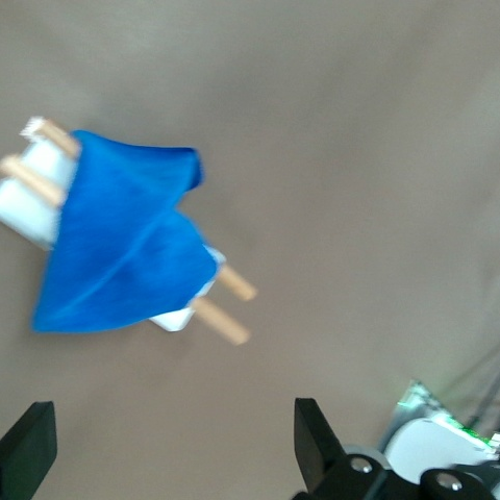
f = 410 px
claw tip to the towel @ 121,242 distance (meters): 0.158
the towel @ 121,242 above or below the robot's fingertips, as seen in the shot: above
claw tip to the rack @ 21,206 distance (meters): 0.301
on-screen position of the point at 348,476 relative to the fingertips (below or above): below
